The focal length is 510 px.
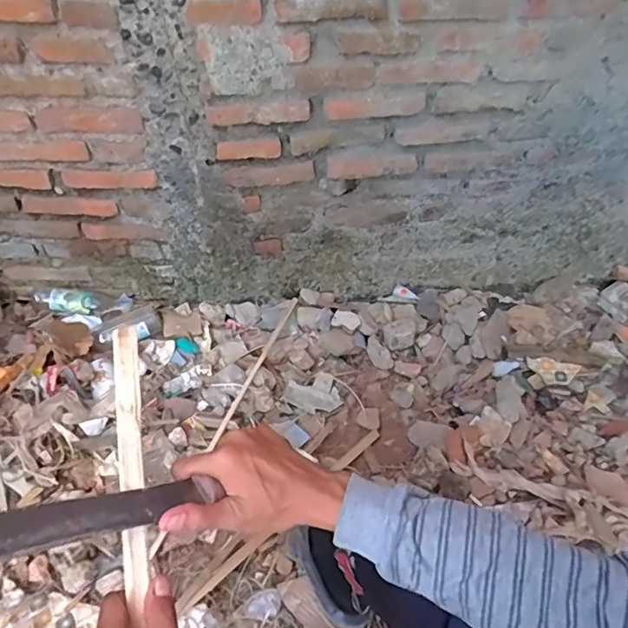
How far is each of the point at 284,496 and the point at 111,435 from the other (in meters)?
0.760

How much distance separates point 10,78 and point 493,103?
1.035m

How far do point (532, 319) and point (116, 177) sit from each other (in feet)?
3.757

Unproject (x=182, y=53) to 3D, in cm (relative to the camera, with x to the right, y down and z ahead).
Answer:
(-25.8, -51.2, 100.3)

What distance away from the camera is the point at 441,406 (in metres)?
1.254

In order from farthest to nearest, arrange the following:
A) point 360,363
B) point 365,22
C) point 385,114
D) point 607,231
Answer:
point 607,231, point 360,363, point 385,114, point 365,22

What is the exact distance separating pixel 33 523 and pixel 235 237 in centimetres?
100.9

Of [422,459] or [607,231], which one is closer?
[422,459]

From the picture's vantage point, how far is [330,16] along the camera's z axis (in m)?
1.010

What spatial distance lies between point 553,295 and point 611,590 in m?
1.315

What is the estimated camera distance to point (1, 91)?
3.417 ft

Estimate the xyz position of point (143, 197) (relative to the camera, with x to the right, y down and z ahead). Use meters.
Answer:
(-0.401, -0.274, 1.202)

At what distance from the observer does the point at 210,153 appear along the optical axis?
1.148 m

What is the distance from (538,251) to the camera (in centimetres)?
150.1

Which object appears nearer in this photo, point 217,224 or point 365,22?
point 365,22

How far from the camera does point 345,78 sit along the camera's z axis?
42.69 inches

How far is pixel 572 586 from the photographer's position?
38.1 cm

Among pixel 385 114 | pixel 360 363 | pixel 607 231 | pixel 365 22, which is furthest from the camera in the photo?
pixel 607 231

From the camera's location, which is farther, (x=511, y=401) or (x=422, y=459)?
(x=511, y=401)

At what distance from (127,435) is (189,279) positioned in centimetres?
96.9

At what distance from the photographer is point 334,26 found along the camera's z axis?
1.023 meters

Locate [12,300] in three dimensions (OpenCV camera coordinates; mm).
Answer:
(-816, -36, 1384)

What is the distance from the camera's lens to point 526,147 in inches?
50.25
